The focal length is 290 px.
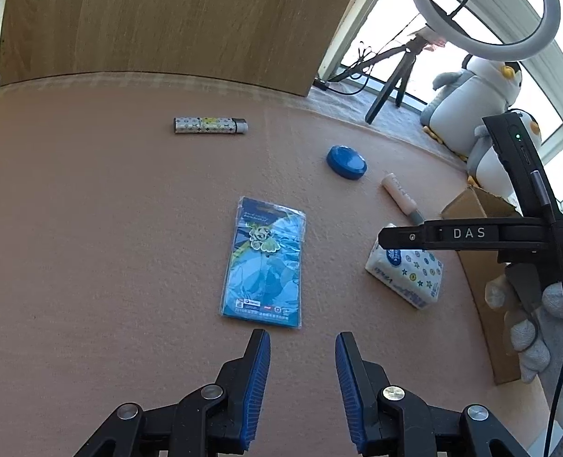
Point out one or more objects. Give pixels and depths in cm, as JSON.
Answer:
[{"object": "flat blue packet", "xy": [267, 262], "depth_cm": 21.9}]

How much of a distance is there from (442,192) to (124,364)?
1.533ft

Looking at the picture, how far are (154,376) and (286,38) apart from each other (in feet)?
1.414

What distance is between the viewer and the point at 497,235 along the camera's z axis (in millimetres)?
139

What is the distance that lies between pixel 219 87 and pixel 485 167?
49.2cm

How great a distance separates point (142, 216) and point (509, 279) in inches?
11.43

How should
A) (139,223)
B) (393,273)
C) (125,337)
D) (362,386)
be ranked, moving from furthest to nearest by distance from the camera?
(393,273) → (139,223) → (125,337) → (362,386)

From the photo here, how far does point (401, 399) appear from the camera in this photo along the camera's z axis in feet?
0.205

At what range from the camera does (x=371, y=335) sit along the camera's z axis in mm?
216

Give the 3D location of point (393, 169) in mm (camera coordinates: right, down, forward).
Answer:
(159, -88, 382)

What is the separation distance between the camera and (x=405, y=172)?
39.1cm

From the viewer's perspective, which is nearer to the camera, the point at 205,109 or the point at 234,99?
the point at 205,109

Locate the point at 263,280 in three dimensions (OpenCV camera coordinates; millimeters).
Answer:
(-13, 39, 209)

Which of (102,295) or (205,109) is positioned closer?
(102,295)

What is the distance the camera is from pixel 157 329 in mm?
168

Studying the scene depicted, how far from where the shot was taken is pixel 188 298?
0.188 meters

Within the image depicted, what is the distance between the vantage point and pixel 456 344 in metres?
0.239

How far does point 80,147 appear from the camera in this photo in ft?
0.760
